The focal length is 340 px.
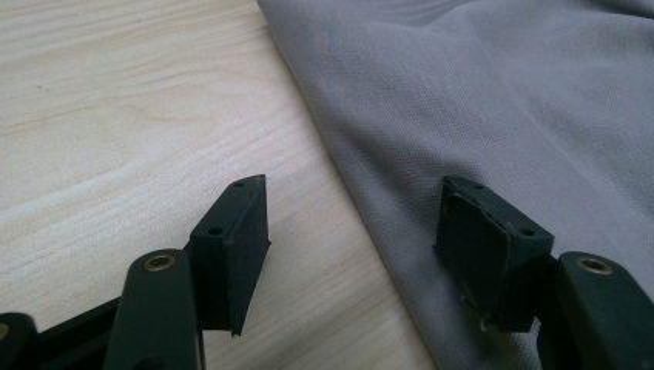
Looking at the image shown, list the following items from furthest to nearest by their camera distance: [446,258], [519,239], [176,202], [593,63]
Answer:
[593,63], [176,202], [446,258], [519,239]

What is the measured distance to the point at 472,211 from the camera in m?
0.079

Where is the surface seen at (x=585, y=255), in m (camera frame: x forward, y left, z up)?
(0.067, -0.052, -0.014)

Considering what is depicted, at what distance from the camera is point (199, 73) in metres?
0.137

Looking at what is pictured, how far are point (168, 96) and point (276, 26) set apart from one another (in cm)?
5.0

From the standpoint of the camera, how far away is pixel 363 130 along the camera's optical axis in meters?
0.099

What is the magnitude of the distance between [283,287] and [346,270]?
0.85 inches

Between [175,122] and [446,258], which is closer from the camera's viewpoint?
[446,258]

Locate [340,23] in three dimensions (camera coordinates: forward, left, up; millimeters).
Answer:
(109, -4, 53)

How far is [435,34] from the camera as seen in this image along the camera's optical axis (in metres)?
0.105

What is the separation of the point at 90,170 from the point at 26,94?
4.1cm

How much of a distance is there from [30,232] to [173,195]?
0.139 feet

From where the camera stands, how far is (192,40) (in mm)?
144

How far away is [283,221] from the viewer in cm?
11.7

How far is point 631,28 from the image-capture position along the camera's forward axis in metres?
0.154

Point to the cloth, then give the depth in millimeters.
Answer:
(502,99), 100 millimeters

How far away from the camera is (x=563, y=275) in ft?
0.208

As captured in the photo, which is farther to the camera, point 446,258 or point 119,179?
point 119,179
